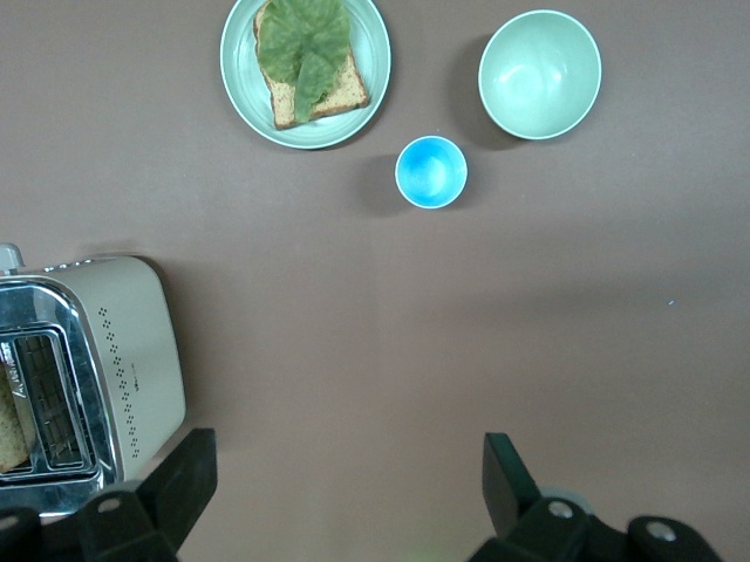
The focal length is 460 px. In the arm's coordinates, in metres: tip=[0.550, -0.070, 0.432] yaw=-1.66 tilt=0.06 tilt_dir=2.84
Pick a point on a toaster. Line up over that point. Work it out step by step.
Toaster: pixel (89, 357)
Where the gripper would land: (375, 284)
Offset right in the image ≈ -0.272 m
Offset up in the image ≈ -0.042 m
Image right, in the arm's axes = (cos(yaw), sin(yaw)) = (cos(-1.66), sin(-1.66)) = (-0.089, -0.996)
Image up, in the arm's axes = (-sin(yaw), cos(yaw)) = (0.996, -0.089)
Move = offset right · image right + offset up · image up = -0.272 · (-0.089, -0.996) + (-0.042) · (0.996, -0.089) = (-0.018, 0.275) m
New position = tip + move = (0.550, -0.070) + (-0.018, 0.275) = (0.532, 0.205) m
Length of the move = √((-0.018)² + 0.275²) = 0.276 m
Lined up before moving (within 0.02 m)? 0.276 ≥ 0.02, so no
